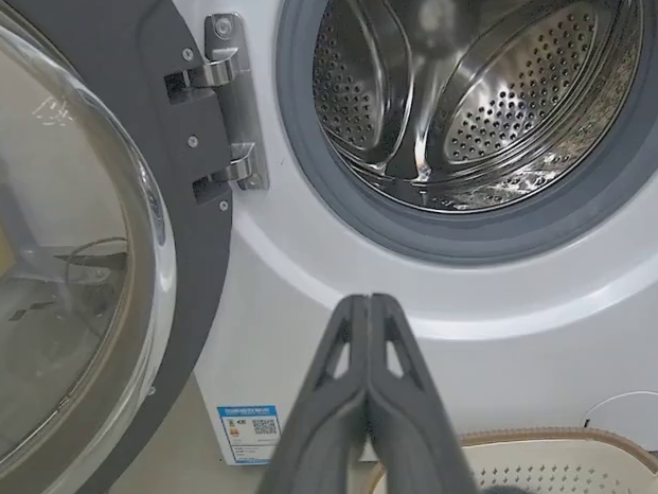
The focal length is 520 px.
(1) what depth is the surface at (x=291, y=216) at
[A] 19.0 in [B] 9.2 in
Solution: A
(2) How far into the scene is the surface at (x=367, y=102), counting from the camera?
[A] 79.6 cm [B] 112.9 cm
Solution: A
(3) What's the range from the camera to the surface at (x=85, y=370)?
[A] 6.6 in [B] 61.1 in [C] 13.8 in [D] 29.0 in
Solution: C
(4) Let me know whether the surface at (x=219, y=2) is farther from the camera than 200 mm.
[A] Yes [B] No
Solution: A
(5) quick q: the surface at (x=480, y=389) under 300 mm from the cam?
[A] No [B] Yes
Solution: A
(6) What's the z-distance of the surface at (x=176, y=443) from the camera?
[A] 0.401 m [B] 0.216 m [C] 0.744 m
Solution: C
